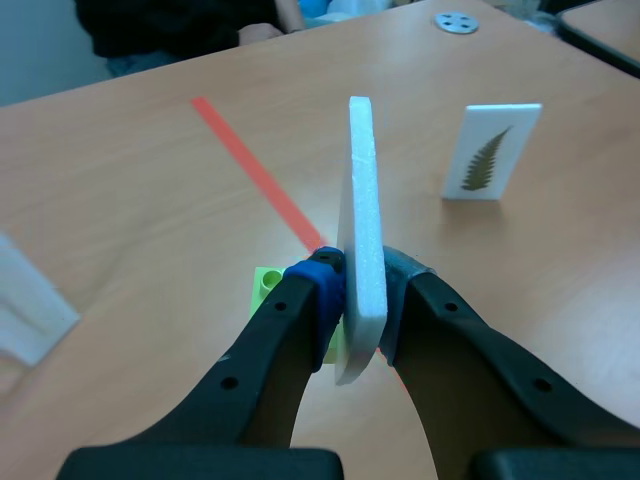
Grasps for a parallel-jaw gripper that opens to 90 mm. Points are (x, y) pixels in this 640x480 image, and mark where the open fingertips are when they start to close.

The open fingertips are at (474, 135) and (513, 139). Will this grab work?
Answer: No

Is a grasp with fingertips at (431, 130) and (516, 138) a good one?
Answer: No

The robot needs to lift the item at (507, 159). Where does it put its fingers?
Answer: [[447, 133], [538, 137]]

